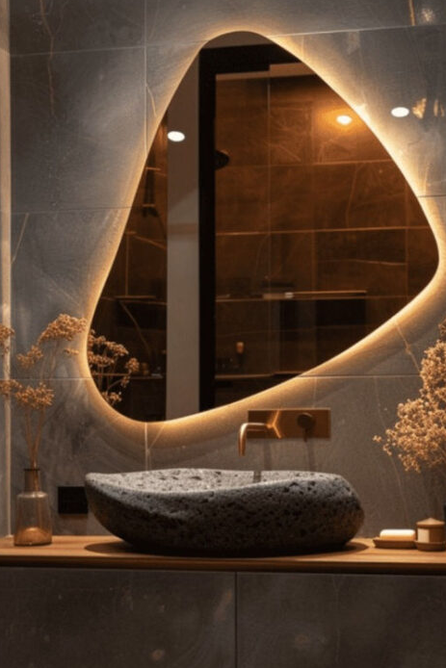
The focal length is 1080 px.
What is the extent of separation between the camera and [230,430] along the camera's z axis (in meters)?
2.81

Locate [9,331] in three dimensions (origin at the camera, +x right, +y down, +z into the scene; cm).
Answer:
(-54, -1, 275)

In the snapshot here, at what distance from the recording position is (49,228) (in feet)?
9.70

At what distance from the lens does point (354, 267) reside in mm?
2755

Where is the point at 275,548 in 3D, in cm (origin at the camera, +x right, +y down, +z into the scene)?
(12, 47, 239)

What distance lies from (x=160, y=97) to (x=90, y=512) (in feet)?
3.67

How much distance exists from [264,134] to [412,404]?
2.63 feet

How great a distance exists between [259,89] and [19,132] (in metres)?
0.67

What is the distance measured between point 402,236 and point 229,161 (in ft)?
1.62

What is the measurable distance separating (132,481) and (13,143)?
102 cm

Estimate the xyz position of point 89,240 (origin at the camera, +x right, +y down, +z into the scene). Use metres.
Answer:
(-0.36, -0.25, 2.92)

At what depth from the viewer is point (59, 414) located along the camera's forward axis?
2.92 metres

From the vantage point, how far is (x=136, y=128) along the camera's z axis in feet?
9.54

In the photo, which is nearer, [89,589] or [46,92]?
[89,589]

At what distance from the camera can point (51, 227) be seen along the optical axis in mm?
2956

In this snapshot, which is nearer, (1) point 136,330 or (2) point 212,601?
(2) point 212,601

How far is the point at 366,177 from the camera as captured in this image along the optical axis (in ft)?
9.04

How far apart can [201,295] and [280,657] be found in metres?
0.96

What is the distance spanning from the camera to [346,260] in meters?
2.76

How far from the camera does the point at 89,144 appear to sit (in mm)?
2938
